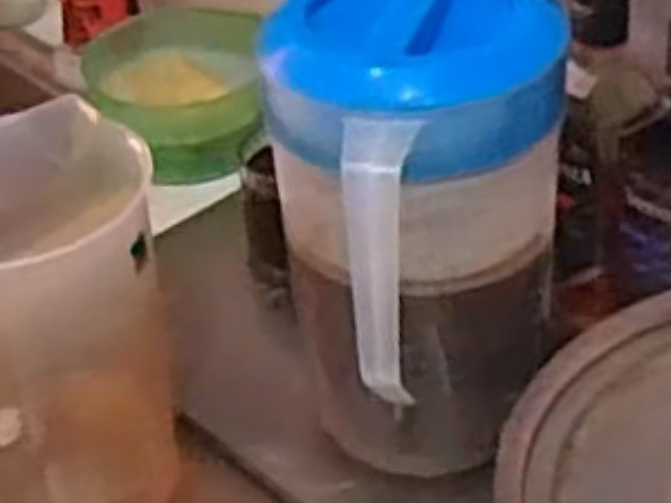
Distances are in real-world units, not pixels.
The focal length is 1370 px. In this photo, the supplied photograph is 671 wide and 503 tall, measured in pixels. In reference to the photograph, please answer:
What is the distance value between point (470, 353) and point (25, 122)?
0.926 feet

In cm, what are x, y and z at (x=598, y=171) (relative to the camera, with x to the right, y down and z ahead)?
(15.8, -4.8, 83.7)

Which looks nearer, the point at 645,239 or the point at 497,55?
the point at 497,55

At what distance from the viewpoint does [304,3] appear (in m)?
0.692

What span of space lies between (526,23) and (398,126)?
102 mm

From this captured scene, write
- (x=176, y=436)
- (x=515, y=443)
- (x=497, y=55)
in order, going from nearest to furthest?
(x=515, y=443) < (x=497, y=55) < (x=176, y=436)

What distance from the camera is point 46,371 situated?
772 millimetres

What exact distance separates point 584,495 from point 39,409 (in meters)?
0.338

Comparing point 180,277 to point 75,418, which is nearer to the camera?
point 75,418

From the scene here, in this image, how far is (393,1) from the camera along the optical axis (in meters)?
0.709

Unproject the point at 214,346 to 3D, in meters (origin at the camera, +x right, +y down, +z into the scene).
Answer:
(-0.086, 0.068, 0.970)

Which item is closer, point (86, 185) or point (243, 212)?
point (86, 185)

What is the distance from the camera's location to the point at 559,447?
0.587 m

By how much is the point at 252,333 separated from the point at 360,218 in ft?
1.216

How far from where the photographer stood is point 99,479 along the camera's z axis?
81.5 cm

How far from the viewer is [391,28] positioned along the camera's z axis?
2.295ft

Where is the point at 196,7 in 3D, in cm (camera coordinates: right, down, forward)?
(-12.4, -21.7, 121.4)

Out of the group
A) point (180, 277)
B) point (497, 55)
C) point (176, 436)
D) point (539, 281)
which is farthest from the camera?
point (180, 277)

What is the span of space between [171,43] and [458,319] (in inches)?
20.11

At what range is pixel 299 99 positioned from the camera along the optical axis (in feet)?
2.192

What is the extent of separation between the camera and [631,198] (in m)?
0.825

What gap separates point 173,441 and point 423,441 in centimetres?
16.2

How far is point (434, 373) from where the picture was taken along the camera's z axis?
0.764 metres
